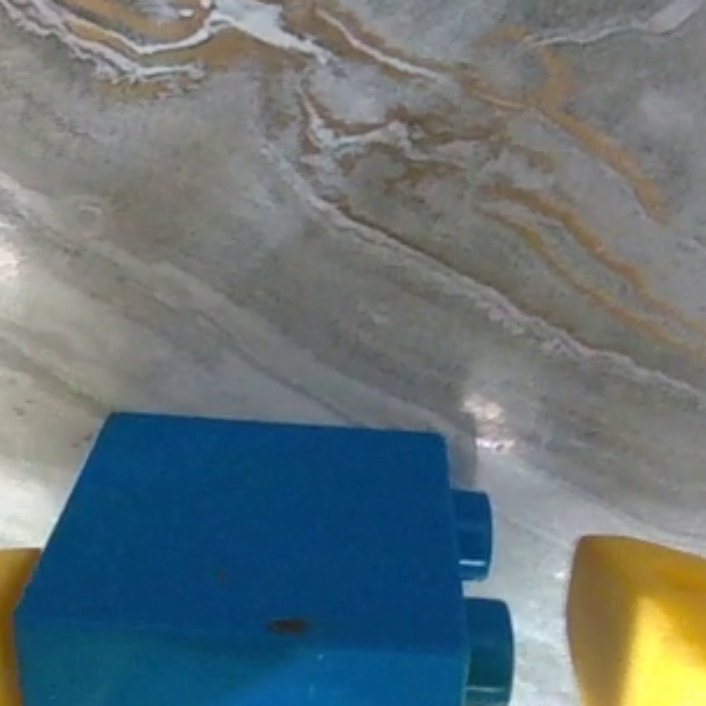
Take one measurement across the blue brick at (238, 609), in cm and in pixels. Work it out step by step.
True span: about 4.4 cm
Endpoints: (17, 609), (504, 609)
Apparent span = 504 - 17 = 487 px
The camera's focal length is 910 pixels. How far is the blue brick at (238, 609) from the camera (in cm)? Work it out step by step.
Depth = focal length * true span / apparent span = 910 * 4.4 / 487 = 8.2 cm
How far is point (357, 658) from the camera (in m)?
0.07
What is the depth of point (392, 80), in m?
0.09
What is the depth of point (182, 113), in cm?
9.0
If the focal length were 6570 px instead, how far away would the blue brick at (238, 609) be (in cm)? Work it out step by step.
Depth = focal length * true span / apparent span = 6570 * 4.4 / 487 = 59.4 cm
